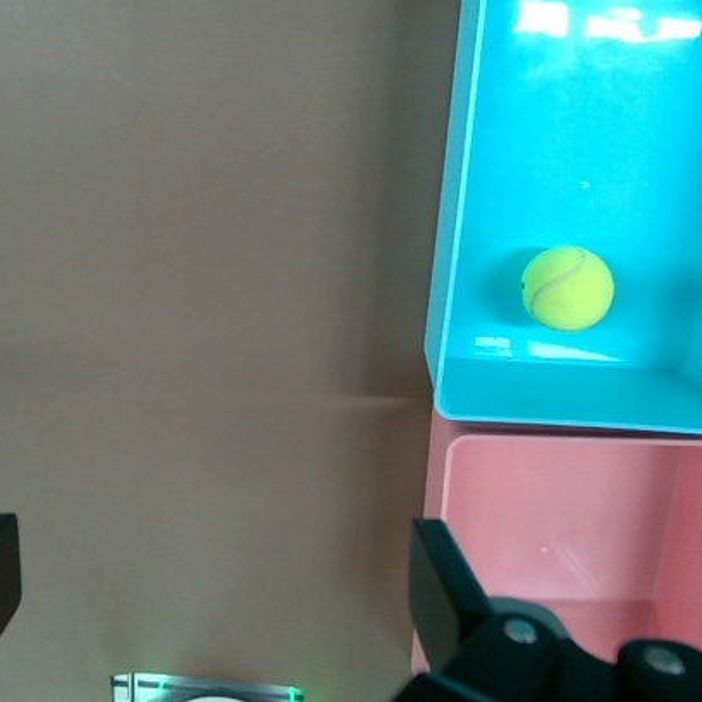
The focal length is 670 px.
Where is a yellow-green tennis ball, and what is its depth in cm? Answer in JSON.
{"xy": [566, 289], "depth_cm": 49.2}
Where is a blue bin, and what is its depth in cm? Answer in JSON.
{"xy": [453, 221], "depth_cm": 45.5}
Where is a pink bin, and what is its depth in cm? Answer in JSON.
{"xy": [604, 537], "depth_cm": 59.6}
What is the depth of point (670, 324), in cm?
54.4
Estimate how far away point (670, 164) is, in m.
0.51
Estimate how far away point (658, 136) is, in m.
0.51
